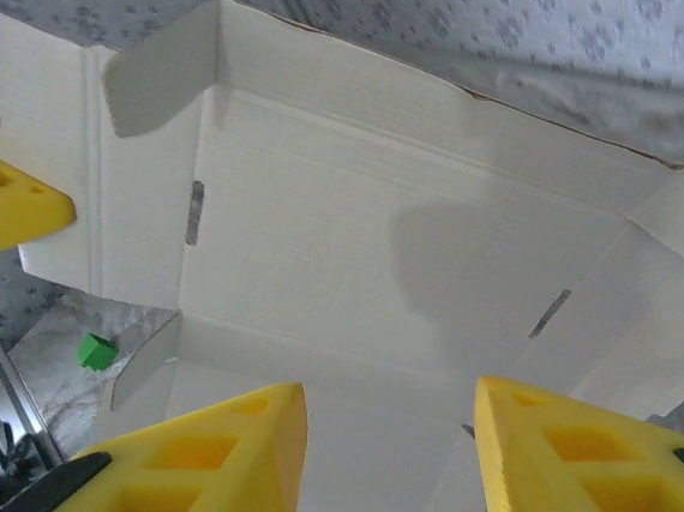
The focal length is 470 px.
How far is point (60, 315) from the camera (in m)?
0.676
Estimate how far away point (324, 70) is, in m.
0.179
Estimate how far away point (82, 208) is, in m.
0.218
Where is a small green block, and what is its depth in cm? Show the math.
Location: (100, 351)
Edge pixels: (79, 346), (114, 361)
Size in pixels = √((114 - 79)² + (361 - 346)²) = 38 px
Actual size ≈ 4.5 cm
Distance = focal length · actual size / size in pixels = 470 · 4.5 / 38 = 55.7 cm
